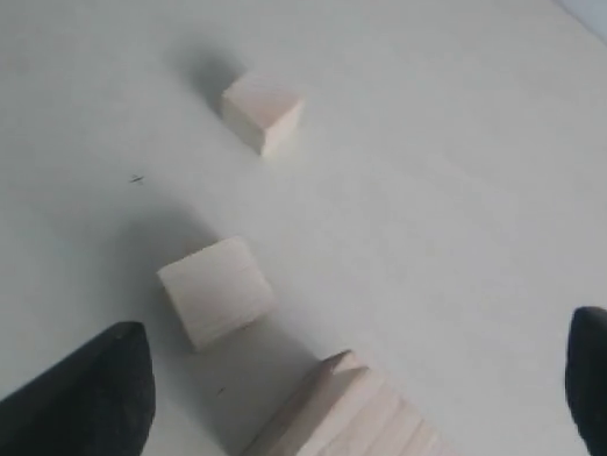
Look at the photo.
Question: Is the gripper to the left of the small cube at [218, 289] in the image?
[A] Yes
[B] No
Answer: B

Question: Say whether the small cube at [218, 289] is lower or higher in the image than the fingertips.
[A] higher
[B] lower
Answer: A

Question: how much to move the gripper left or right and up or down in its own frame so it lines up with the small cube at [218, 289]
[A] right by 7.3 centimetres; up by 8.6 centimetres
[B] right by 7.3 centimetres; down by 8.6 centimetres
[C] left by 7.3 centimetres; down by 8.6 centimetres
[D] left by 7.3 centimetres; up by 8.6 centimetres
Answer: C

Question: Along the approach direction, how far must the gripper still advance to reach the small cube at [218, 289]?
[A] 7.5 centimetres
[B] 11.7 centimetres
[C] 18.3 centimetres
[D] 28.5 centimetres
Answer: C

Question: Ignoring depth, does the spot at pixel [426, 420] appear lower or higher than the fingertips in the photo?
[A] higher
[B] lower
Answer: B

